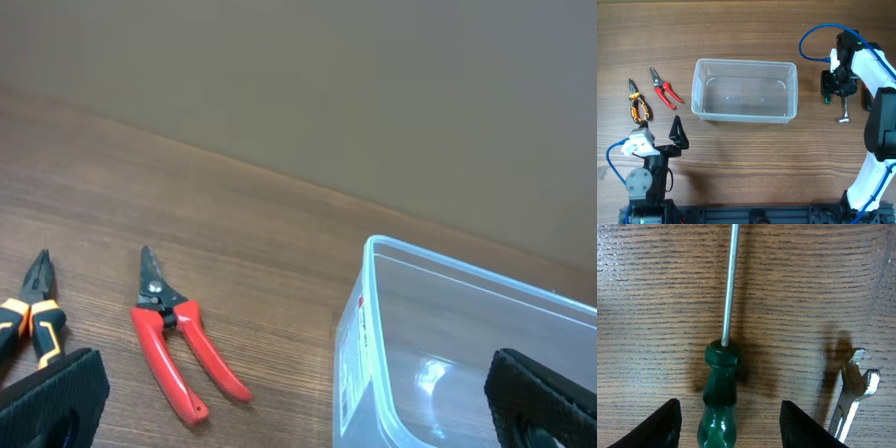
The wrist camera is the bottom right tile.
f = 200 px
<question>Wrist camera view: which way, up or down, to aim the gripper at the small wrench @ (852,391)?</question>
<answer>That's a move up.</answer>
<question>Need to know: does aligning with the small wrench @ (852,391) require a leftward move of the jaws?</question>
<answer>no</answer>
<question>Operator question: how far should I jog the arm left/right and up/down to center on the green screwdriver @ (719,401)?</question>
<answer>4 millimetres left and 9 millimetres up in the gripper's own frame.</answer>
